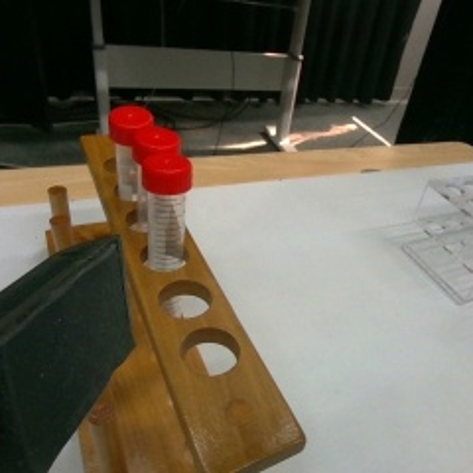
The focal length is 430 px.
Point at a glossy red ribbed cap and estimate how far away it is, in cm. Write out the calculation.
Pixel: (131, 117)
Opposite edges: (109, 125), (152, 125)
Span in the image = 152 - 109 = 43 px
True span ≈ 2.0 cm
Distance = focal length · true span / span in the image = 430 · 2.0 / 43 = 20.0 cm
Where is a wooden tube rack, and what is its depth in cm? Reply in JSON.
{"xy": [235, 420], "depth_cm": 14.4}
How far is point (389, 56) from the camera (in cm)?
253.9
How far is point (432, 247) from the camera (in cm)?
40.3
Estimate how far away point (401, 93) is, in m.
2.82
